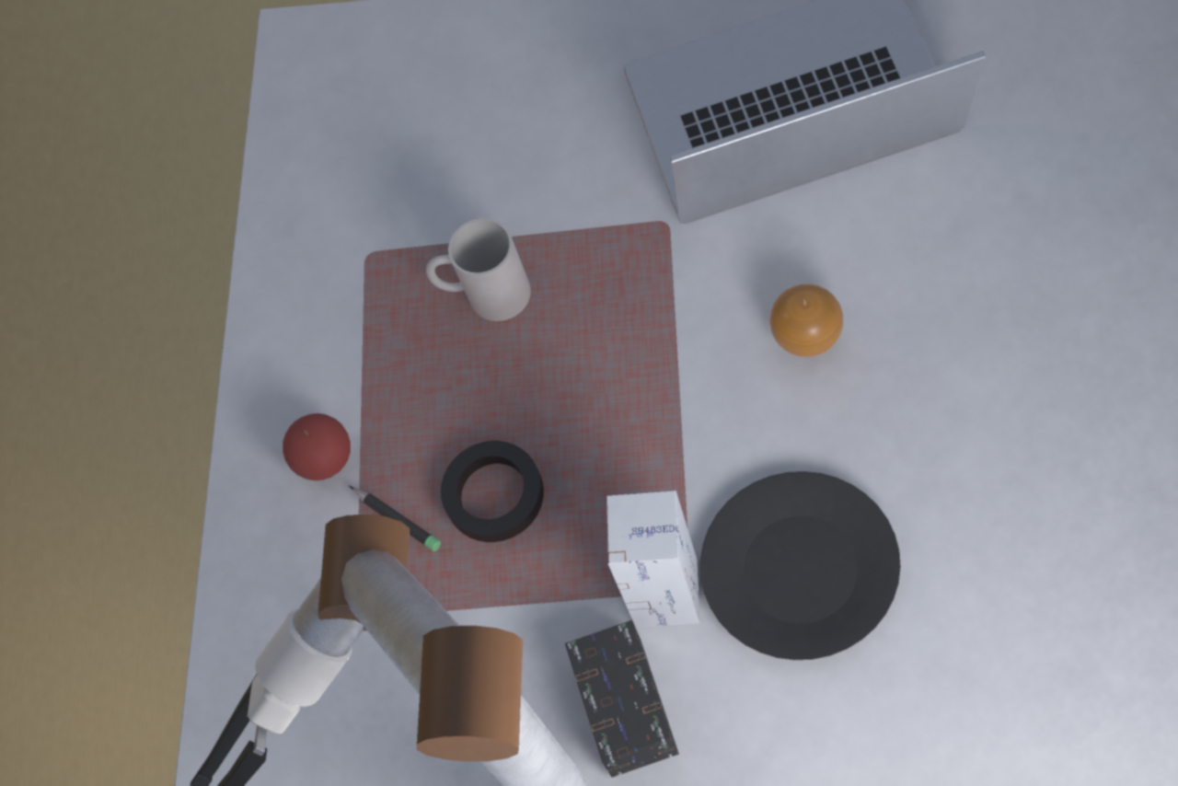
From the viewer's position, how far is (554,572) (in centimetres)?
205.7

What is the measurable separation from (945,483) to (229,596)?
807mm

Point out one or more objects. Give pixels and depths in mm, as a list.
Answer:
- marker [395,514]: 2101 mm

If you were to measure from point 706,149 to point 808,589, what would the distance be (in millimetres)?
483

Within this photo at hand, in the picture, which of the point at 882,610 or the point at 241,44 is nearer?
the point at 882,610

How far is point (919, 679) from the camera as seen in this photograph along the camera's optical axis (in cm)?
194.5

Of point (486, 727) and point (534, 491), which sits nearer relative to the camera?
point (486, 727)

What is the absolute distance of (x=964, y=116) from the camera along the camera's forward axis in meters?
2.16

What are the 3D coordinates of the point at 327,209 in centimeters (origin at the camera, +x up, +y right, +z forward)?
(22.6, -32.3, 230.5)

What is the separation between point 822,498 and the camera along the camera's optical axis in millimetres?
2032

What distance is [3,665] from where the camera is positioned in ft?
10.04

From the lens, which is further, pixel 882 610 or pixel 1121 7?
pixel 1121 7

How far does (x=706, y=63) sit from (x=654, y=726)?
846 millimetres

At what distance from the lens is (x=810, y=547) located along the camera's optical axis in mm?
2020

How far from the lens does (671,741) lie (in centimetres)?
189.9

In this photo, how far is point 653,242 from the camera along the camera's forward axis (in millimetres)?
2212

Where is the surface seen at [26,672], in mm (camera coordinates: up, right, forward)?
(-456, -918, 3048)

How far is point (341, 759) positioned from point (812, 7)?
1.06 meters
